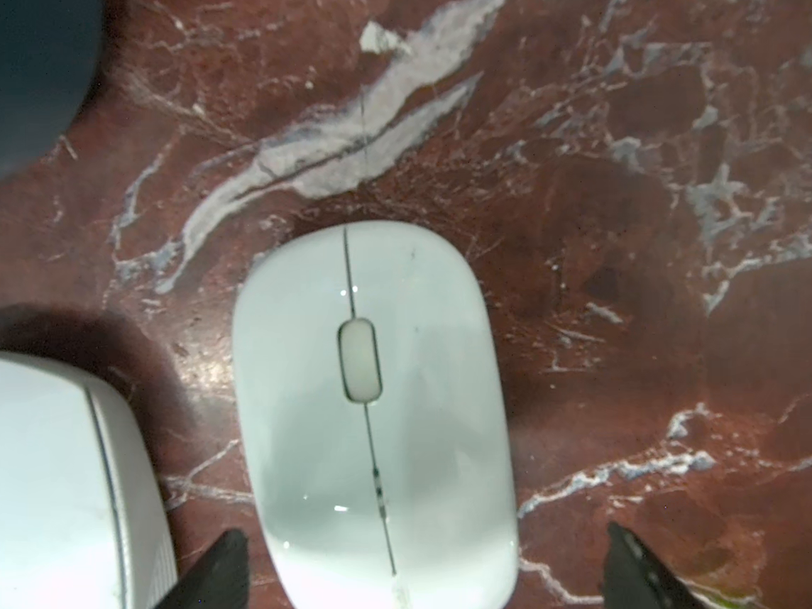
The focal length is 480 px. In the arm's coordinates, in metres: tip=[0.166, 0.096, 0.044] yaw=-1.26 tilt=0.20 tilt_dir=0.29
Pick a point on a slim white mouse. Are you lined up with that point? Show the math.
Slim white mouse: at (375, 436)
Going straight down, the gripper lands at: (430, 520)
Error right in the picture ≈ -0.012 m
Error up in the picture ≈ 0.019 m
Picture right, in the arm's axes = (cos(yaw), sin(yaw)) = (cos(-1.26), sin(-1.26)) = (0.306, -0.952)
Picture up, in the arm's axes = (-sin(yaw), cos(yaw)) = (0.952, 0.306)
Move = error right × picture right + error up × picture up = -0.012 × (0.306, -0.952) + 0.019 × (0.952, 0.306) = (0.014, 0.017) m
Goal = tip + move = (0.166, 0.096) + (0.014, 0.017) = (0.180, 0.113) m
Length of the move = √(0.014² + 0.017²) = 0.022 m
Lined up (within 0.02 m)? 0.022 ≥ 0.02, so no
